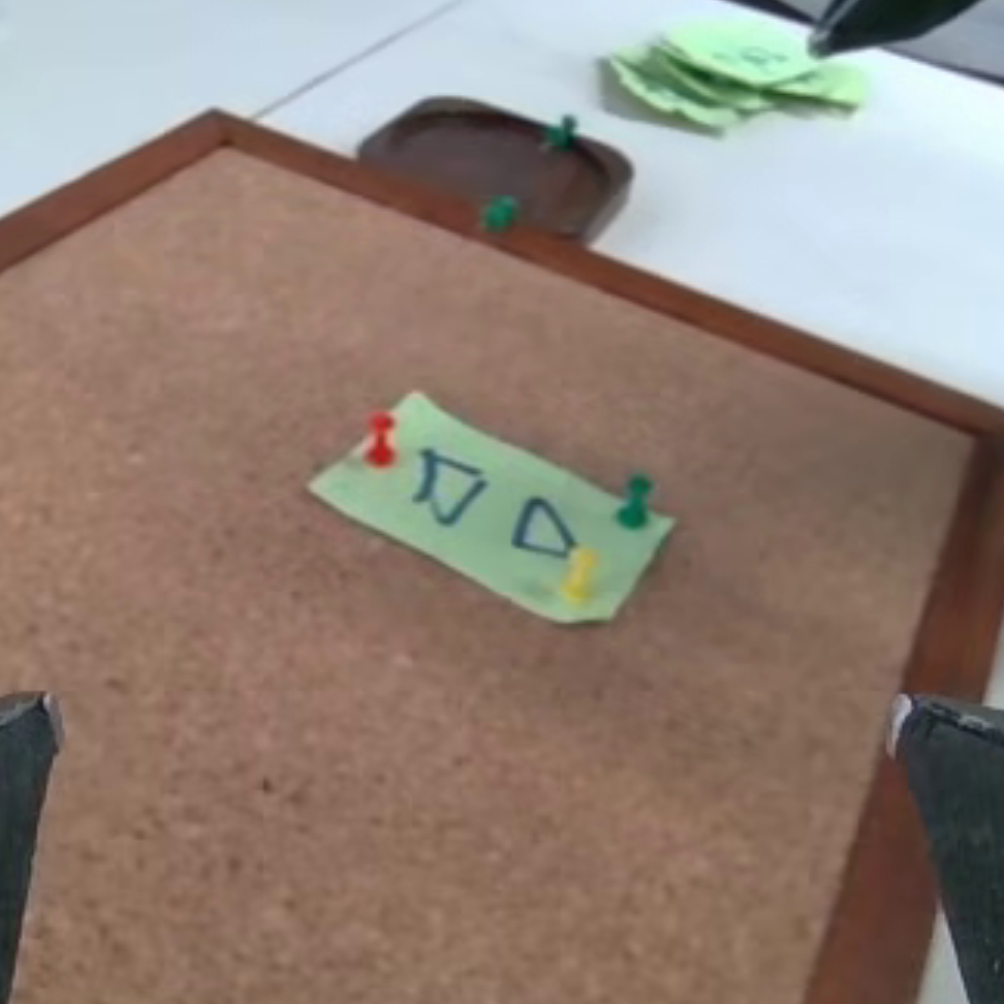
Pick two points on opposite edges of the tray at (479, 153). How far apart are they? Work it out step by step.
Physical size ≈ 9.0 cm
Opposite edges: (387, 121), (621, 204)
Apparent size = √((621 - 387)² + (204 - 121)²) = 248 px
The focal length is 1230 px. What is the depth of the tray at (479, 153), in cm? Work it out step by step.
Distance = focal length · physical size / apparent size = 1230 · 9.0 / 248 = 44.6 cm
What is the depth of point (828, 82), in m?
0.56
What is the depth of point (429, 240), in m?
0.39
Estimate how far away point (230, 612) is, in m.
0.26
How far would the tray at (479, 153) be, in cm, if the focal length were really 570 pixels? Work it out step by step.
Distance = focal length · physical size / apparent size = 570 · 9.0 / 248 = 20.7 cm
